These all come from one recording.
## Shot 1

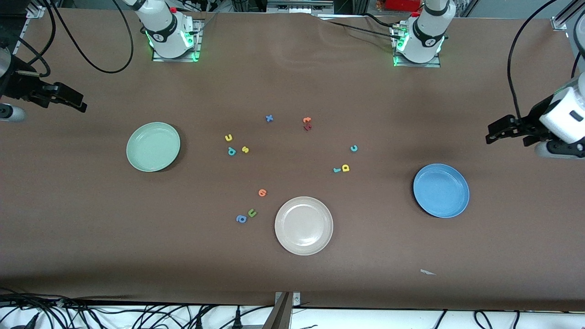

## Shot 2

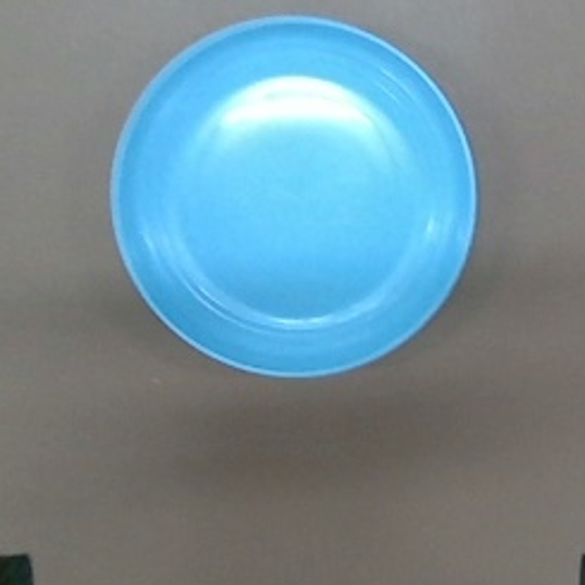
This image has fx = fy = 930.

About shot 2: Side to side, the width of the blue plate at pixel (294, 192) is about 0.199 m.
